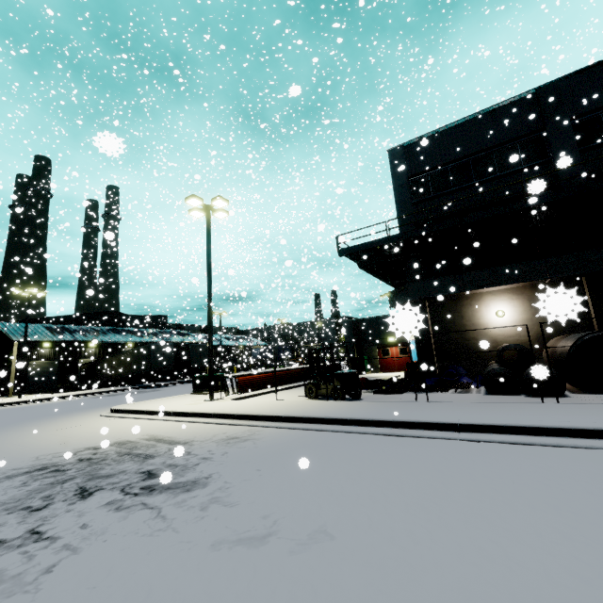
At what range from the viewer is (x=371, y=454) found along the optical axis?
576 cm

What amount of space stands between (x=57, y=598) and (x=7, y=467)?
241 inches

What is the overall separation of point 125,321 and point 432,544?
164 feet

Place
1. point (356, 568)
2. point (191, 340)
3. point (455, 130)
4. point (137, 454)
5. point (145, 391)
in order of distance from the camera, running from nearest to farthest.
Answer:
point (356, 568)
point (137, 454)
point (455, 130)
point (145, 391)
point (191, 340)

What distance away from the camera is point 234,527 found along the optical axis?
3539 mm

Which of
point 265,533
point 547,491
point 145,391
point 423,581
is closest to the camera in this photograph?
point 423,581

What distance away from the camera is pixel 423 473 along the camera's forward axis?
15.4ft

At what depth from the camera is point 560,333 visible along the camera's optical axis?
14609 mm

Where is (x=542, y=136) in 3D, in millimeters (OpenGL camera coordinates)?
(12812, 8801, -16047)

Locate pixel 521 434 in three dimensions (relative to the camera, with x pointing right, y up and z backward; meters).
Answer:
(4.38, -2.65, -6.00)

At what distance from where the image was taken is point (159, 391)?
2617 cm

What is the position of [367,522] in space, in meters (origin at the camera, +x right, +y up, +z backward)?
(0.76, -2.52, -3.44)

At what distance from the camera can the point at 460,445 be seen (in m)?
5.90

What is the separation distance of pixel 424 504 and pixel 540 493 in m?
1.50

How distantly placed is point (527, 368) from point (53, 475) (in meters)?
13.7

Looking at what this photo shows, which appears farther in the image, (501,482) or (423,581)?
(501,482)

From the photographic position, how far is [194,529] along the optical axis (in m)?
3.57

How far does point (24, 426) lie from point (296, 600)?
50.9 ft

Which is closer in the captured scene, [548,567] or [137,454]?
[548,567]

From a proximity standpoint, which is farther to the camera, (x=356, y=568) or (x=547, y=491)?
(x=547, y=491)

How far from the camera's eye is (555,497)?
3.68m

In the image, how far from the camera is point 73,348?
1522 inches

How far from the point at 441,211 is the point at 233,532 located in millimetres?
19160
